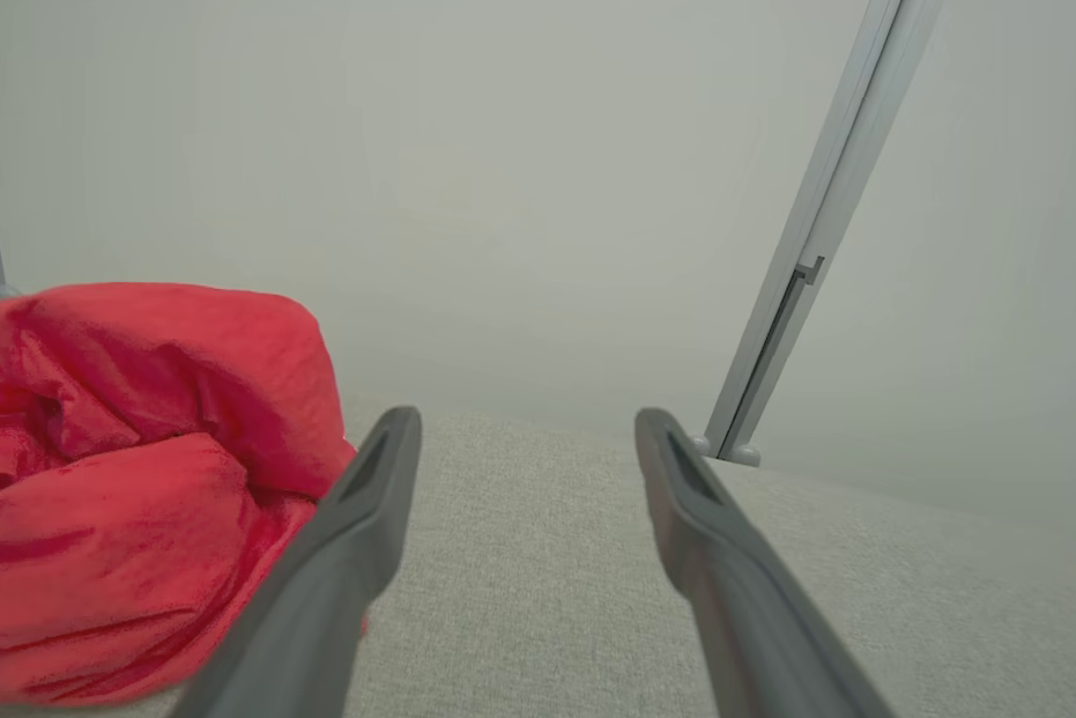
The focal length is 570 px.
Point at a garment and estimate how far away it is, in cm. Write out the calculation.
Position in the image: (87, 452)
Edge pixels: (29, 296), (172, 682)
Span in the image = √((172 - 29)² + (682 - 296)²) = 412 px
Physical span ≈ 15.0 cm
Distance = focal length × physical span / span in the image = 570 × 15.0 / 412 = 20.8 cm
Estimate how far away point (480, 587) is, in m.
0.275
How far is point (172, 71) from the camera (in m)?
0.604
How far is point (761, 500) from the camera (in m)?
0.413
